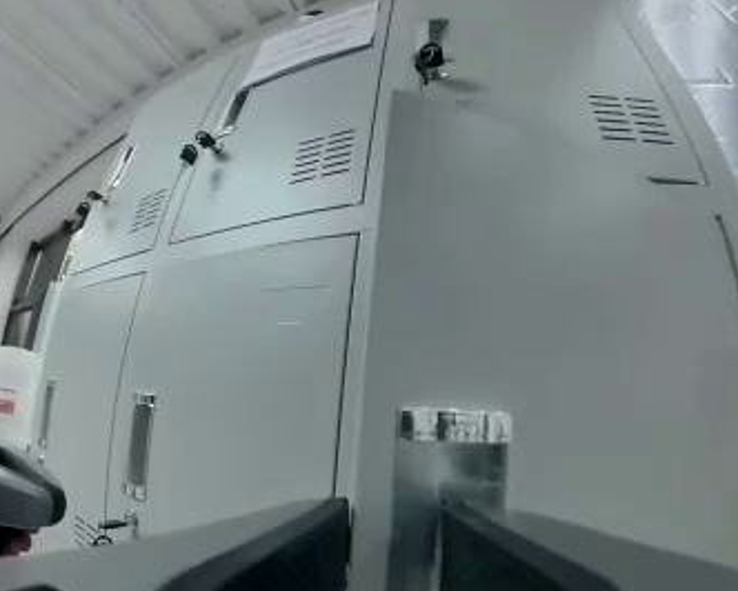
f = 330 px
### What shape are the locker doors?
The locker doors are rectangular.

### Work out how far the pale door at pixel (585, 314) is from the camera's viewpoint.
19.0cm

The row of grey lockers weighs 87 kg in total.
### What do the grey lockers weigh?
The grey lockers weigh 87 kg in total.

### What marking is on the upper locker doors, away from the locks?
Two columns of short slits

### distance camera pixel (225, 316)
30.4cm

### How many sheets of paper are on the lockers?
One sheet

